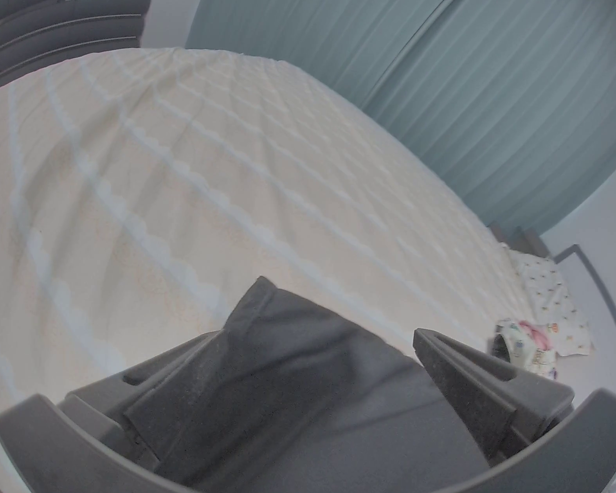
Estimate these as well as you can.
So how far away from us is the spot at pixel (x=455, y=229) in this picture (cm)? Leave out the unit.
52.5
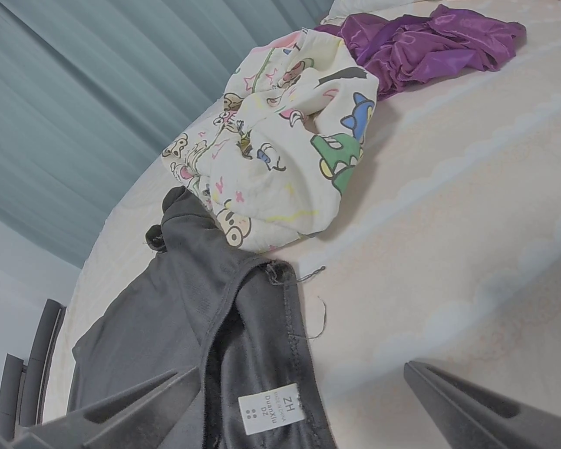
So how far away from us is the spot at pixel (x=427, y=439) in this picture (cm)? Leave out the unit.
5.6
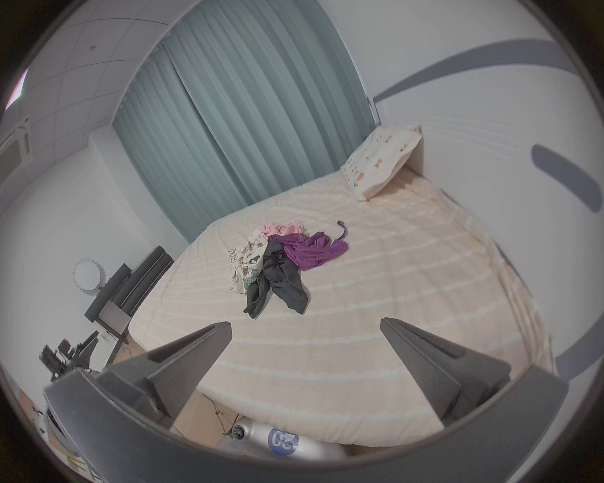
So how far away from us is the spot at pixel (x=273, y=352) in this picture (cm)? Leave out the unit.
35.1
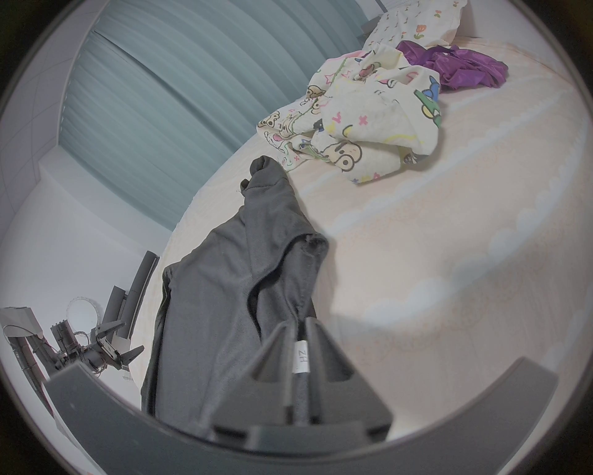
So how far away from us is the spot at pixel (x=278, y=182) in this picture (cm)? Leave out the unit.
20.1
